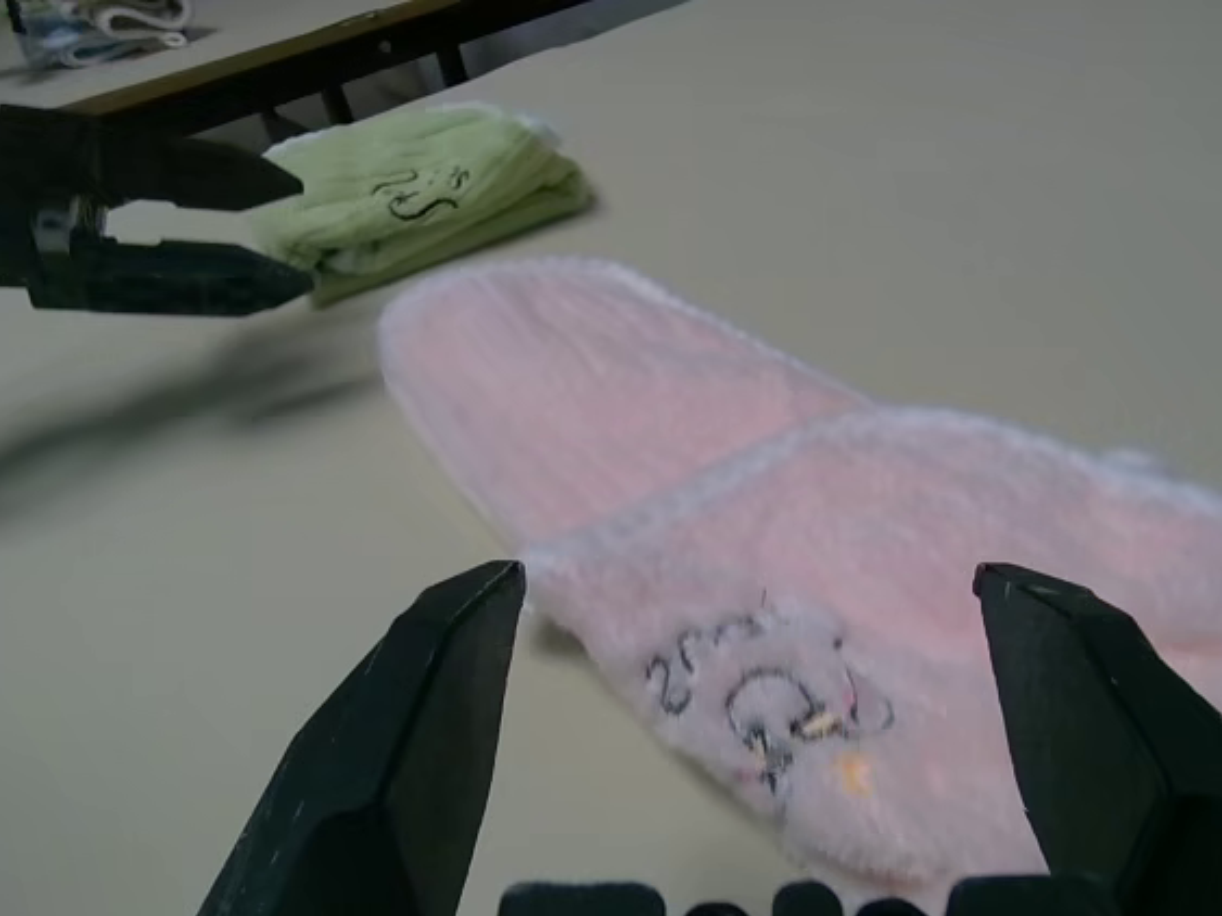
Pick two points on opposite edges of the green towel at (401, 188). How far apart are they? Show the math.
True size ≈ 15.8 cm
Edge pixels: (258, 242), (541, 137)
Size in the image = √((541 - 258)² + (242 - 137)²) = 302 px
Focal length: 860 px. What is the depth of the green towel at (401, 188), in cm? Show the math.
Distance from the camera = focal length × true size / size in the image = 860 × 15.8 / 302 = 45.0 cm
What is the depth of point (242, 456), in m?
0.339
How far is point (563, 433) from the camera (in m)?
0.307
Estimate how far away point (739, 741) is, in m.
0.176
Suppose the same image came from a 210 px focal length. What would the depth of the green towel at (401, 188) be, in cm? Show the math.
Distance from the camera = focal length × true size / size in the image = 210 × 15.8 / 302 = 11.0 cm
